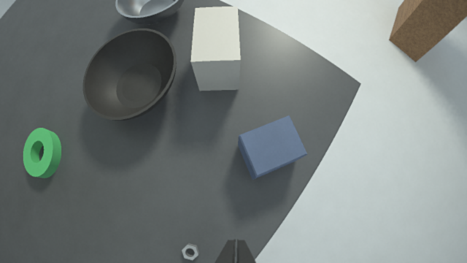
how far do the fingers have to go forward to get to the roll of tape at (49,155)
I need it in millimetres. 102 millimetres.
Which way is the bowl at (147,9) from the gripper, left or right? Left.
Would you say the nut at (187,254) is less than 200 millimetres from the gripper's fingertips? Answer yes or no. Yes.
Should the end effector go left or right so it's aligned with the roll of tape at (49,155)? Left.
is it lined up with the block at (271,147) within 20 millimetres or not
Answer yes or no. No.
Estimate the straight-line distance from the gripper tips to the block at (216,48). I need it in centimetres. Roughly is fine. 18 centimetres.
